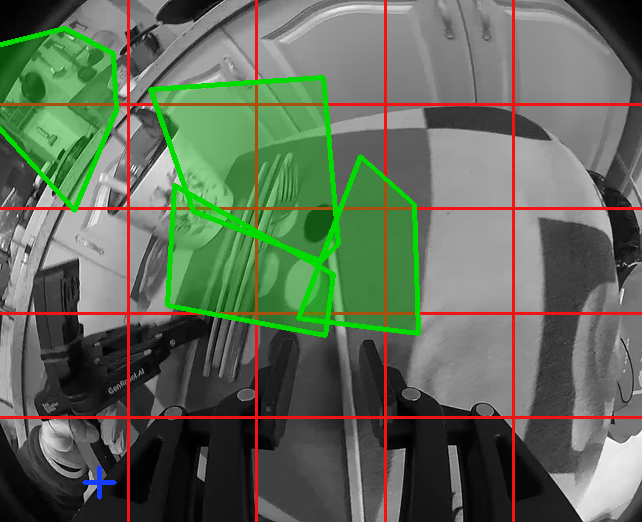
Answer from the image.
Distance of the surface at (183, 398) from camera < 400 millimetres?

yes

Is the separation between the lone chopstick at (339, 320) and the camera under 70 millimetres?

no

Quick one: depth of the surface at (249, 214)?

237 millimetres

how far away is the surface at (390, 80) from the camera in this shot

366 millimetres

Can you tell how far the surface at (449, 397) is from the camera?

116 millimetres

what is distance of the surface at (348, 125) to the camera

236 millimetres

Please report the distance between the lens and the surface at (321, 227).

197 millimetres

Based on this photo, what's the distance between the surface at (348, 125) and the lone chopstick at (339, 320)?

217 millimetres

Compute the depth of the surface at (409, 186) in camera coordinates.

175 millimetres

